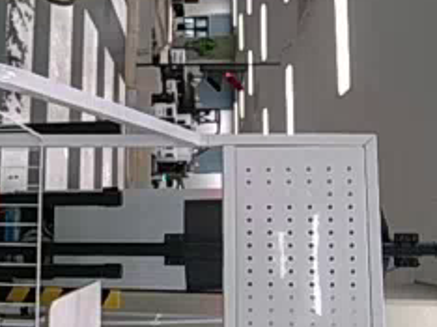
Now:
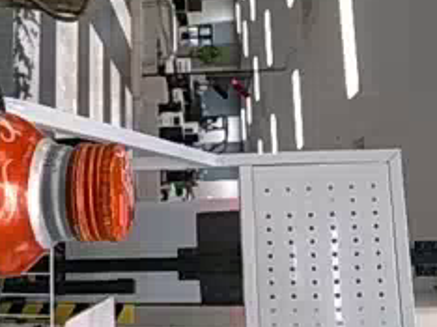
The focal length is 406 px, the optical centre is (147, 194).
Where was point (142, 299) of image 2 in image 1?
[128, 285]
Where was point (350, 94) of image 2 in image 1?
[341, 90]
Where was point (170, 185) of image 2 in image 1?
[161, 177]
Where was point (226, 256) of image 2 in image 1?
[212, 243]
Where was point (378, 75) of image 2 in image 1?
[369, 72]
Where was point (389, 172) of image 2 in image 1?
[365, 156]
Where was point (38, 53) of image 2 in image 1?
[32, 37]
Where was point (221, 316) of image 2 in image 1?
[206, 304]
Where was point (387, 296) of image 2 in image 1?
[358, 273]
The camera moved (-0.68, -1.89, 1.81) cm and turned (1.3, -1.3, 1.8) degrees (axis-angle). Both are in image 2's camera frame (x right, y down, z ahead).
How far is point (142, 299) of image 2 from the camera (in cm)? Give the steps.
Match in image 1: (128, 285)
Lens distortion: small
With the camera's turn undone = (128, 285) rotated by (-1.3, 1.3, -1.8) degrees = (140, 295)
Shift in y = 295 - 299 = -4 px, too small to triangulate
Depth: about 212.2 cm
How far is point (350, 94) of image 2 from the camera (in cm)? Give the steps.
Match in image 1: (341, 90)
Lens distortion: small
With the camera's turn undone = (341, 90) rotated by (-1.3, 1.3, -1.8) degrees = (348, 92)
Shift in x = 348 - 350 = -2 px, too small to triangulate
Depth: about 382.4 cm
